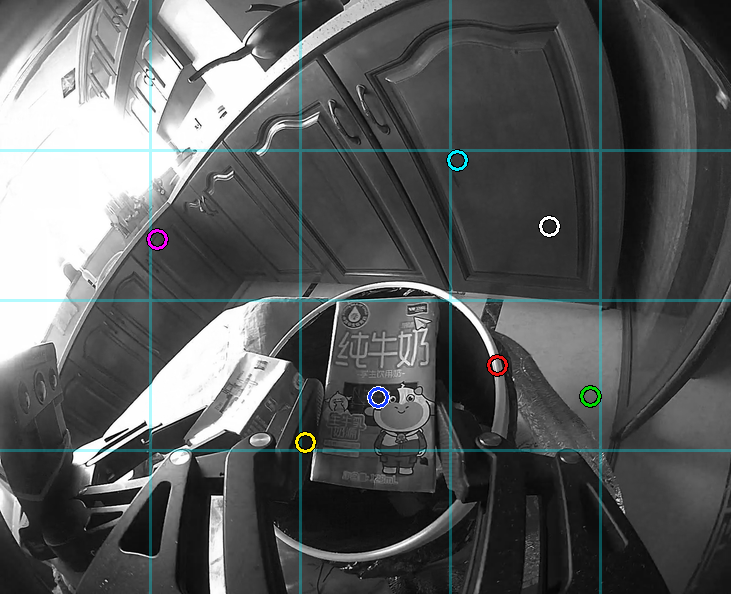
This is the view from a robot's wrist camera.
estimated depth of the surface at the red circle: 5.1 in
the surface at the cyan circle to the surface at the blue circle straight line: 19.5 in
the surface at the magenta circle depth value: 48.4 in
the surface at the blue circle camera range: 4.1 in
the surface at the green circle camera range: 17.6 in
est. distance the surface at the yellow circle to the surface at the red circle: 3.8 in
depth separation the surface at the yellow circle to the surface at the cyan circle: 14.3 in
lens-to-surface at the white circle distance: 18.0 in
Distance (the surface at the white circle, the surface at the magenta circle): 69.9 in
